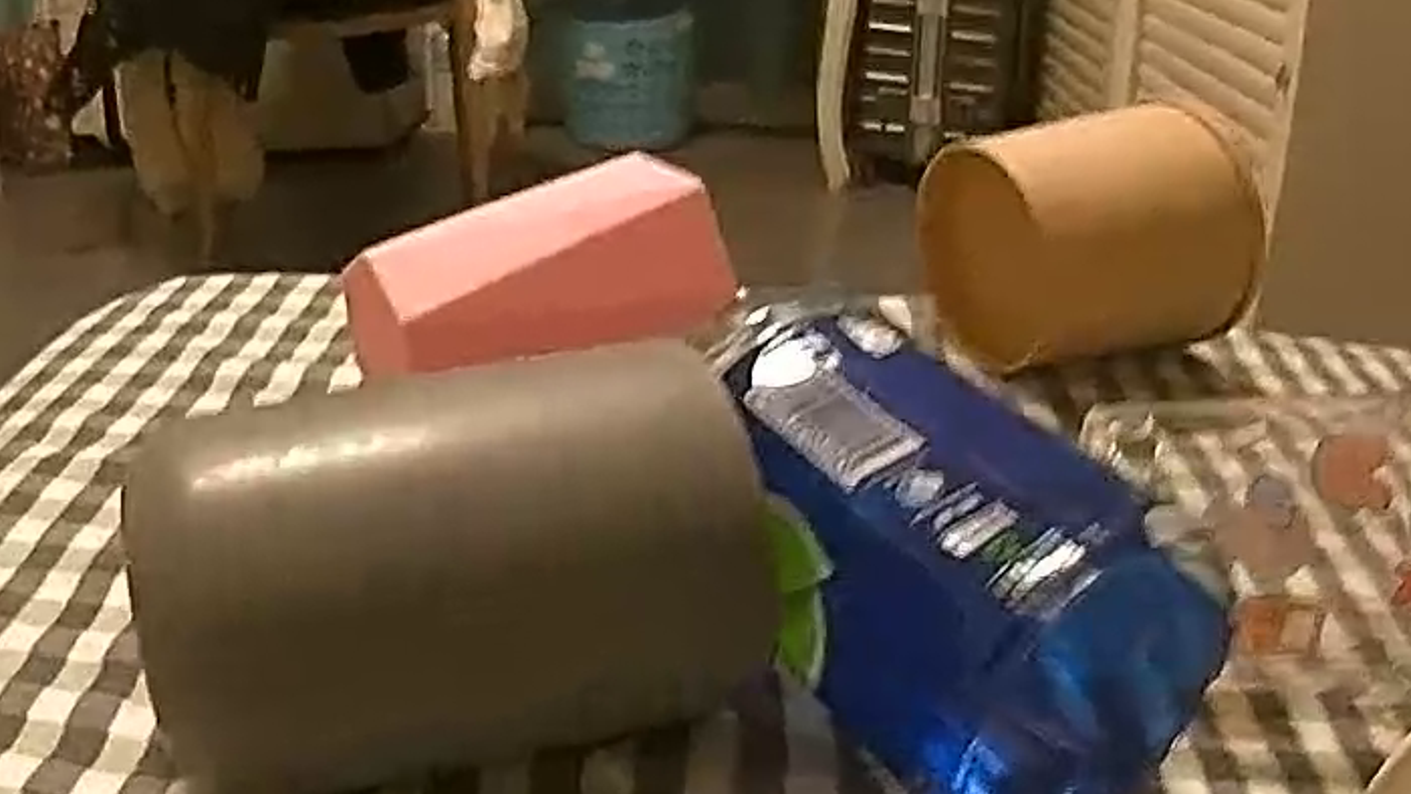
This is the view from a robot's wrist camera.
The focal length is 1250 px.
### Which way, left or right, should the pink box seen at (615, 250) be dragged across the image to reach the blue plastic bottle?
Right

### Camera-relative depth: does the pink box seen at (615, 250) move closer or farther to get to the blue plastic bottle?
Closer

### Does the blue plastic bottle have a width smaller than 6 inches? Yes or no?
Yes

### Along the camera's axes, how far is it from the blue plastic bottle seen at (984, 613) to the grey cylinder seen at (492, 559) in each of left/right, up/down and forward/back?
Left: 2.9 inches; up: 0.3 inches; forward: 0.8 inches

### Work out the camera-relative left/right, up/down and forward/back move that takes the pink box seen at (615, 250) to the spot where the brown paper tub seen at (1107, 232) is.
Right: 5.8 inches; up: 0.5 inches; forward: 0.4 inches

### Is the grey cylinder narrow enough for a parallel gripper with a 1 inch stroke? Yes or no?
No

